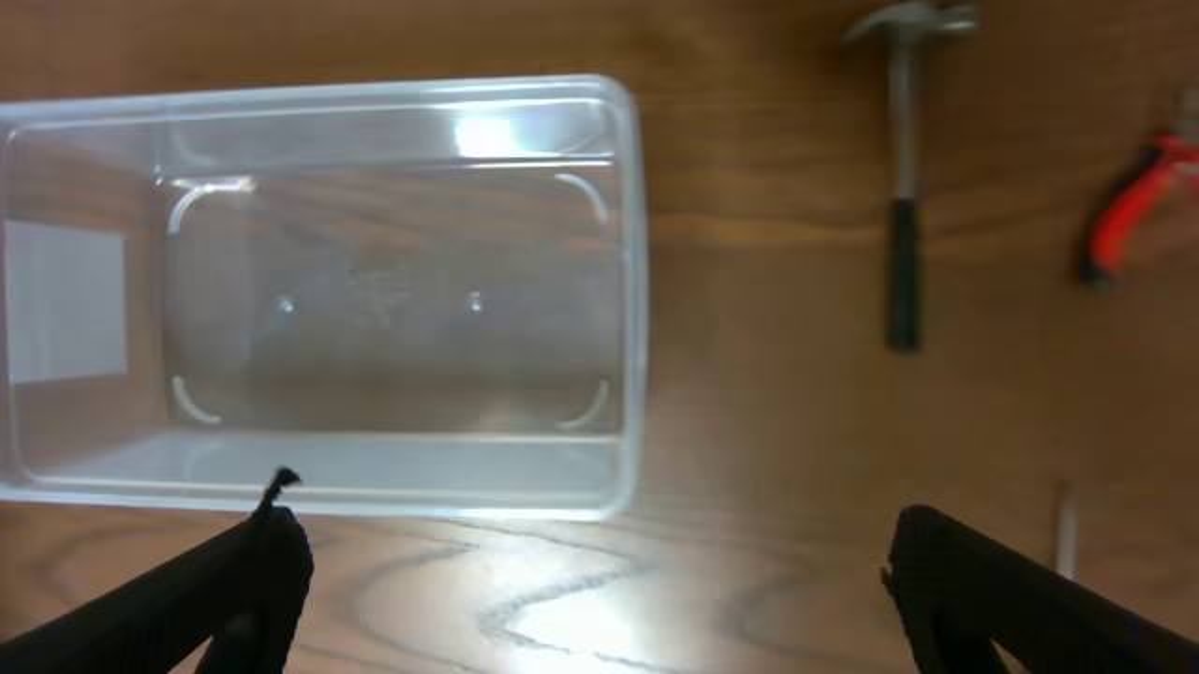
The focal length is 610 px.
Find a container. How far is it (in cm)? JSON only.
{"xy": [326, 264], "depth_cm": 36.8}
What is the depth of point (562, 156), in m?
0.347
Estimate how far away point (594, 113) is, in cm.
27.0
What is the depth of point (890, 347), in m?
0.332
